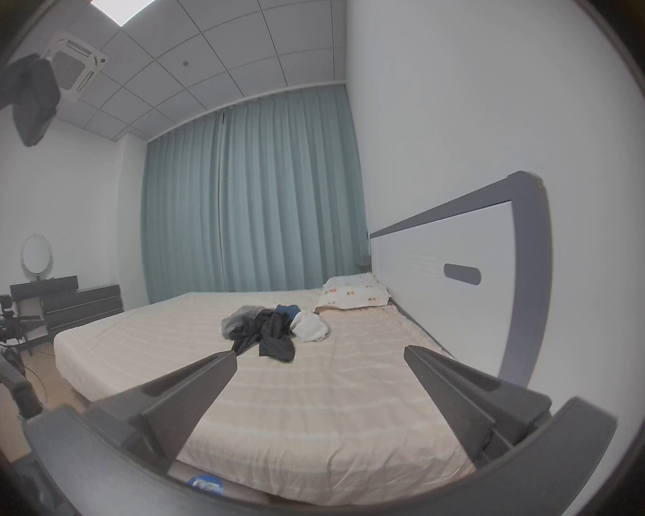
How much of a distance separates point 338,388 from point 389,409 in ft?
0.466

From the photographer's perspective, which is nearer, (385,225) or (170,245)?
(385,225)

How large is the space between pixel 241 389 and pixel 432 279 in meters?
0.670

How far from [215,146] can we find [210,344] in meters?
2.468

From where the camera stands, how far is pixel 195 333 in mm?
747

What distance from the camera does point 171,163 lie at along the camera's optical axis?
203.8cm

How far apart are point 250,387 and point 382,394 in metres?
0.346

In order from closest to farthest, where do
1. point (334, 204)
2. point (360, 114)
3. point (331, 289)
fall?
1. point (331, 289)
2. point (360, 114)
3. point (334, 204)

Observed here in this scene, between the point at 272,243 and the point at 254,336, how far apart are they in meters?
1.429

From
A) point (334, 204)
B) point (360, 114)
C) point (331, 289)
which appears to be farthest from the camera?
point (334, 204)

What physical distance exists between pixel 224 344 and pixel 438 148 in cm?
103.1

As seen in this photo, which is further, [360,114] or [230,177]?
[230,177]

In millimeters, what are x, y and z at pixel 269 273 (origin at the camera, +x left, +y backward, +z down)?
(596, -2018, 178)

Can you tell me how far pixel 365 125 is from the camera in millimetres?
1337

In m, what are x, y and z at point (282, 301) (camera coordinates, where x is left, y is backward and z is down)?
(0.298, -1.316, 0.318)

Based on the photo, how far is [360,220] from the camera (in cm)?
194.1

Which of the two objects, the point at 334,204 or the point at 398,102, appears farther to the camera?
the point at 334,204

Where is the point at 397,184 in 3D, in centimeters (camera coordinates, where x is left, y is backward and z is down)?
(-37.4, -84.9, -36.9)

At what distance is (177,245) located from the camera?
2.075m

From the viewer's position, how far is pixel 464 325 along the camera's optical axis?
1.247ft

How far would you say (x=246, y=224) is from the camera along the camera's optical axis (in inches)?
78.89

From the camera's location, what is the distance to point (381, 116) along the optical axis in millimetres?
886

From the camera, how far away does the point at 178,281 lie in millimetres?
2102
